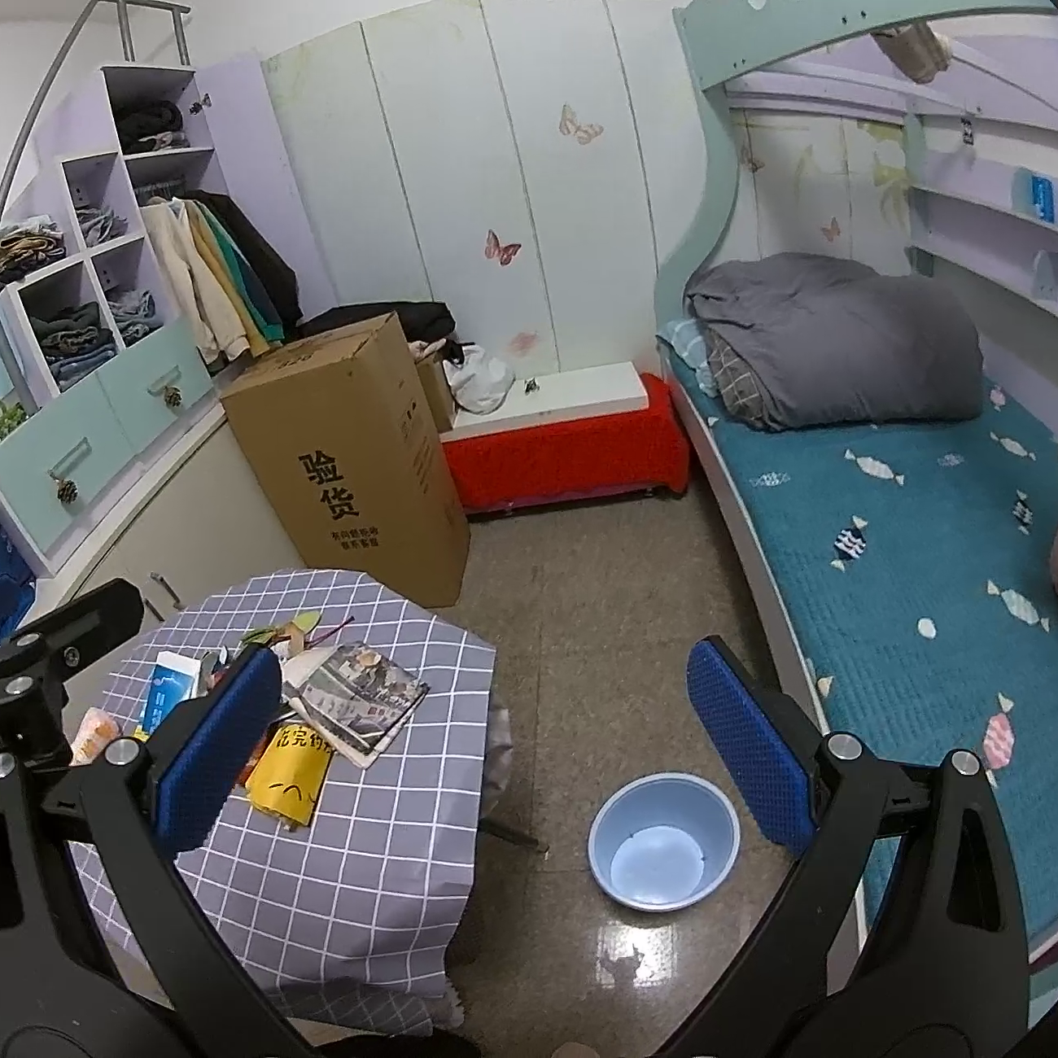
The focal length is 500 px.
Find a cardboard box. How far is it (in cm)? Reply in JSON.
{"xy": [430, 369], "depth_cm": 153.8}
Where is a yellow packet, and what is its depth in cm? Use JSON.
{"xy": [286, 780], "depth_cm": 36.5}
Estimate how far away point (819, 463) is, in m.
0.994
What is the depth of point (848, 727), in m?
0.525
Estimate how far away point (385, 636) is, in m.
0.544
